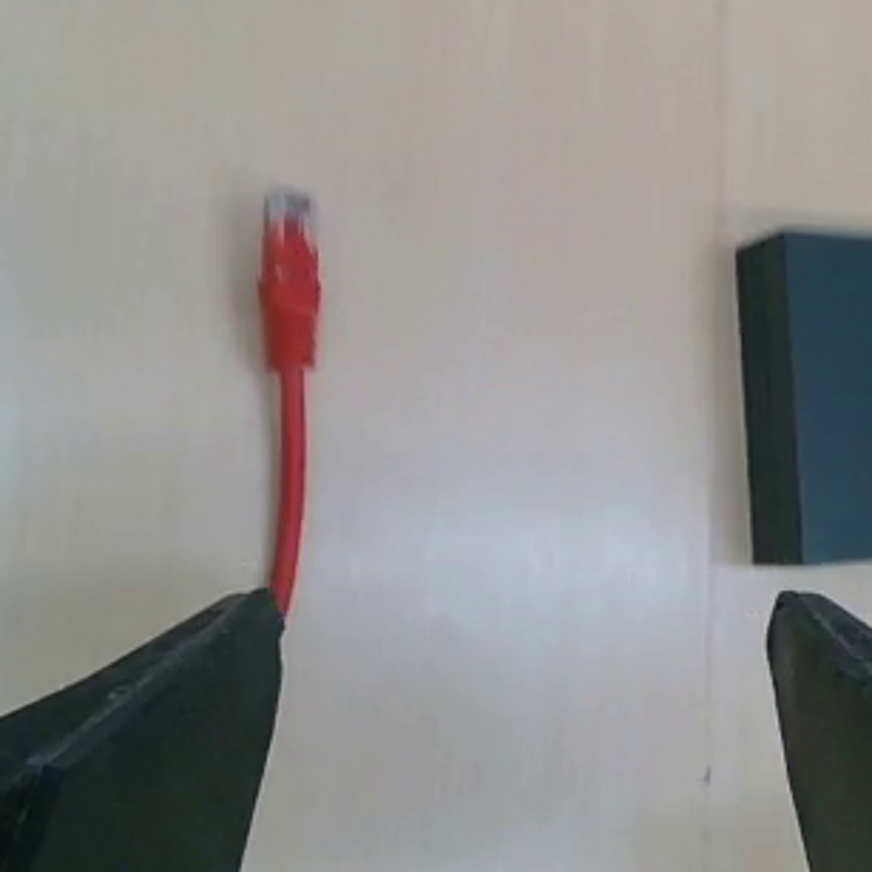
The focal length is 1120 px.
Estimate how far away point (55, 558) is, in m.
0.26
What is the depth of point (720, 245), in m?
0.34
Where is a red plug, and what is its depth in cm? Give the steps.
Position in the image: (291, 262)
Opposite edges: (286, 191), (299, 555)
Size in pixels = √((299 − 286)² + (555 − 191)²) = 364 px
True size ≈ 9.2 cm
Distance = focal length × true size ÷ size in pixels = 1120 × 9.2 ÷ 364 = 28.3 cm
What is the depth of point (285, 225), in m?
0.28
